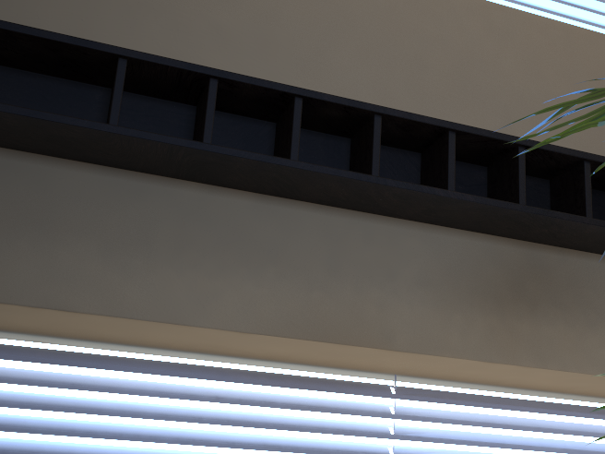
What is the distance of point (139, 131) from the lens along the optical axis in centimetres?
186

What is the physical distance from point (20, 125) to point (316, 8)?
36.5 inches

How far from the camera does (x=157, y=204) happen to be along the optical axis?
2.04m

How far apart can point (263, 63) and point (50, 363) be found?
979 mm

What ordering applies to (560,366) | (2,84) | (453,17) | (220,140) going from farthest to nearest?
1. (453,17)
2. (560,366)
3. (220,140)
4. (2,84)

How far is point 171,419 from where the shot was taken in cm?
223

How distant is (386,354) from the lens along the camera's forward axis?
7.14 feet

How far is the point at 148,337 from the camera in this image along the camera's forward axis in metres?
2.14

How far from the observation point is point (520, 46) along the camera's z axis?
2.55 m

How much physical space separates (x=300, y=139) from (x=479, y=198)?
1.62 ft

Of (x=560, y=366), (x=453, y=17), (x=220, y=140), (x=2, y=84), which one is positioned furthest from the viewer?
(x=453, y=17)

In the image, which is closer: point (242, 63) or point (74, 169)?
point (74, 169)

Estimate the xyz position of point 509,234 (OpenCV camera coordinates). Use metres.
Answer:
(0.59, 0.02, 2.30)

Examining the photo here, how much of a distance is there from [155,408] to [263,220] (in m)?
0.61

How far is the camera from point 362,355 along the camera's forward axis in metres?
2.21

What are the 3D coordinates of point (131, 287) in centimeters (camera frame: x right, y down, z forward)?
(-40, 14, 196)

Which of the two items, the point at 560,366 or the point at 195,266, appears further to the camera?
the point at 560,366

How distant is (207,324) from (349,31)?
950 millimetres

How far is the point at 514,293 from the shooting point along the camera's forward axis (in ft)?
7.48

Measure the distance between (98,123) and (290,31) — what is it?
70 cm

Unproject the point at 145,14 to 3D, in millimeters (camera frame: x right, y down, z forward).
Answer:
(-409, -554, 2177)

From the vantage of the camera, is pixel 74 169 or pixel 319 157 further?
pixel 319 157

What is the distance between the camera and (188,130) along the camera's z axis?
2086 mm
